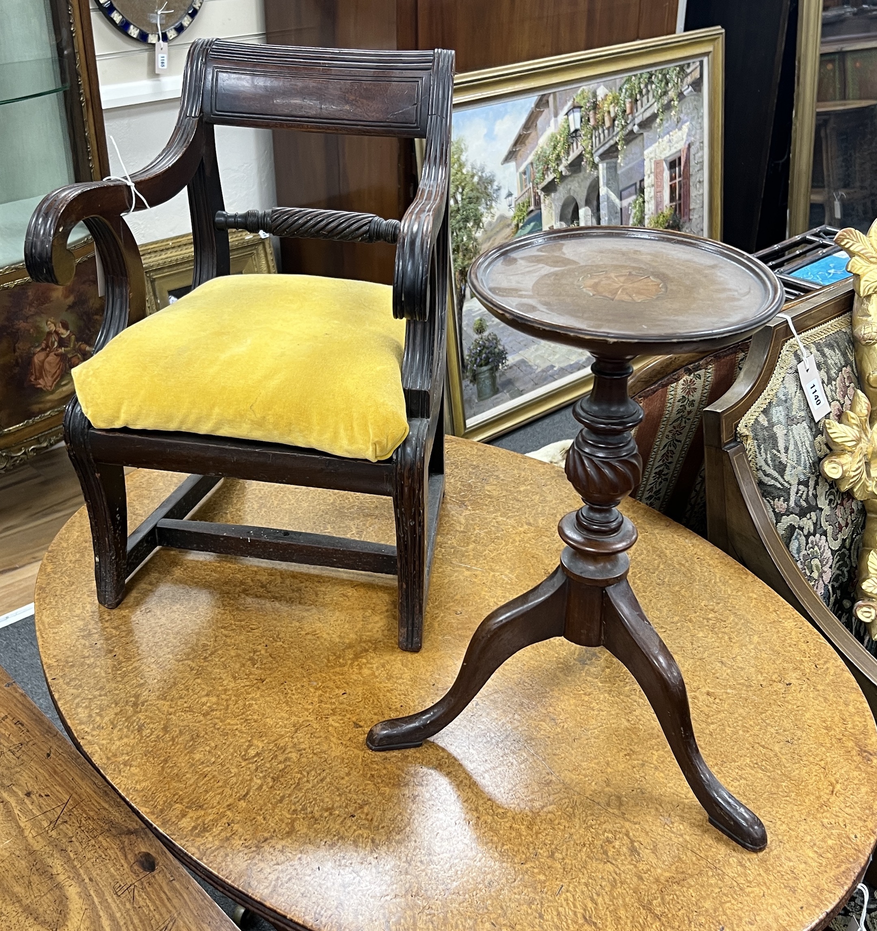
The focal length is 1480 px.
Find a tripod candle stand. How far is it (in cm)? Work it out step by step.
Pixel: (605, 455)
Edge pixels: (628, 232), (711, 823)
Span in the image = sqrt((711 - 628)**2 + (823 - 232)**2) = 597 px
Physical span ~ 51.7 cm
Depth = focal length * physical span / span in the image = 1480 * 51.7 / 597 = 128.2 cm
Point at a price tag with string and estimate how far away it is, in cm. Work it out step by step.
Pixel: (810, 377)
Edge pixels: (787, 314), (822, 417)
Span in the image = sqrt((822 - 787)**2 + (417 - 314)**2) = 109 px
Physical span ~ 11.8 cm
Depth = focal length * physical span / span in the image = 1480 * 11.8 / 109 = 160.2 cm
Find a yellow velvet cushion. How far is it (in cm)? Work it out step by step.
Pixel: (260, 367)
Edge pixels: (72, 370), (399, 364)
Span in the image = sqrt((399 - 72)**2 + (370 - 364)**2) = 327 px
Physical span ~ 31.4 cm
Depth = focal length * physical span / span in the image = 1480 * 31.4 / 327 = 142.1 cm
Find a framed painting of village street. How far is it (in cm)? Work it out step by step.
Pixel: (570, 179)
Edge pixels: (453, 427), (662, 36)
Span in the image = sqrt((662 - 453)**2 + (427 - 36)**2) = 443 px
Physical span ~ 69.8 cm
Depth = focal length * physical span / span in the image = 1480 * 69.8 / 443 = 233.2 cm
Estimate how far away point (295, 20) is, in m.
2.109
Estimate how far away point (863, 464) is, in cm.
161.5
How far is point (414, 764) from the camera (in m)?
1.372
